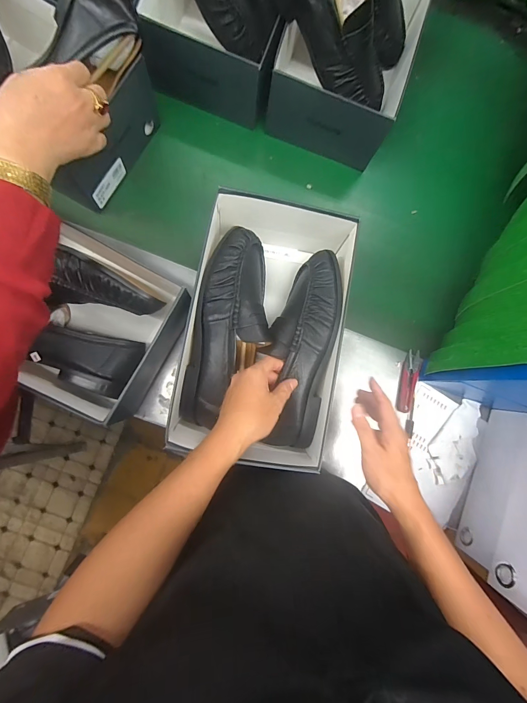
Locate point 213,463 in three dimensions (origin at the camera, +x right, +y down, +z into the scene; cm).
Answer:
(-5.1, 11.4, 32.9)

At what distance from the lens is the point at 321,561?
278 millimetres

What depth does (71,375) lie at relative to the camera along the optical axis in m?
0.426

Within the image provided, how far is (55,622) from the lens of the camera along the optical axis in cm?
25.8

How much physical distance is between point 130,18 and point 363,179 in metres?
0.408

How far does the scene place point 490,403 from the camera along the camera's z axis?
548 millimetres

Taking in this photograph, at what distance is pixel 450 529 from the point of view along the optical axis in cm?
51.7

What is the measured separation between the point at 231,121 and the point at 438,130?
1.273 ft

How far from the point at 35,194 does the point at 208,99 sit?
369 mm

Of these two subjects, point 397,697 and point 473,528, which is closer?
point 397,697

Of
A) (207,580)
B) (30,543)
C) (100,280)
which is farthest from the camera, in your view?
(30,543)

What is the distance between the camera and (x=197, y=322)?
1.416ft

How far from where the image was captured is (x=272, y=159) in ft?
1.882

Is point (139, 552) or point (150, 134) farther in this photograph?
point (150, 134)

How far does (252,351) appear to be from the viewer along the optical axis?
0.483 metres

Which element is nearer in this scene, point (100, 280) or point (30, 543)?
point (100, 280)

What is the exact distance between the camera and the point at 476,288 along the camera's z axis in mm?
494

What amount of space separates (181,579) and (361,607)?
0.506 feet

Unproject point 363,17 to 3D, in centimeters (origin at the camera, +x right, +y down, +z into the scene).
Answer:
(14.2, -47.3, 45.8)

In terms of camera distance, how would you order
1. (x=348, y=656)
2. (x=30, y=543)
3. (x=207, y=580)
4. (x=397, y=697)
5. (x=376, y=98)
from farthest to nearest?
1. (x=30, y=543)
2. (x=376, y=98)
3. (x=207, y=580)
4. (x=348, y=656)
5. (x=397, y=697)

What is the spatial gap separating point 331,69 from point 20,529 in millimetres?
1659

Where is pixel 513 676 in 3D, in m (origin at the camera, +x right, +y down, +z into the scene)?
(0.214, 0.278, 0.276)

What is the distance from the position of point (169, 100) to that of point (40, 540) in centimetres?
147.1
